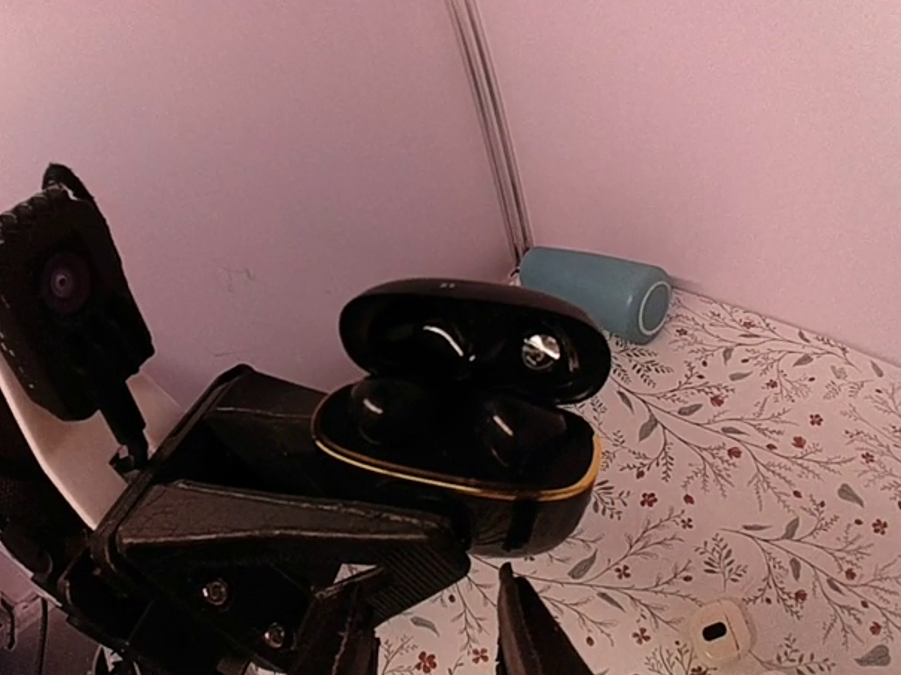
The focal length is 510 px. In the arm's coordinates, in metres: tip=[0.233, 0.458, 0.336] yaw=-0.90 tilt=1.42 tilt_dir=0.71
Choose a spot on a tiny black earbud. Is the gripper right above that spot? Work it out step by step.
Tiny black earbud: pixel (393, 410)
Going straight down, the gripper lands at: (434, 600)
Offset right in the picture ≈ 0.004 m
Offset up in the picture ≈ 0.017 m
Picture right, in the arm's axes = (cos(yaw), sin(yaw)) = (cos(-0.90), sin(-0.90)) = (0.622, -0.783)
Picture up, in the arm's axes = (-sin(yaw), cos(yaw)) = (0.783, 0.622)
Move = offset right · picture right + offset up · picture up = 0.004 · (0.622, -0.783) + 0.017 · (0.783, 0.622) = (0.016, 0.007) m
Target = tip + move = (0.233, 0.458) + (0.016, 0.007) = (0.249, 0.465) m
Length of the move = √(0.016² + 0.007²) = 0.017 m
Lined up (within 0.02 m)? 0.017 < 0.02, so yes
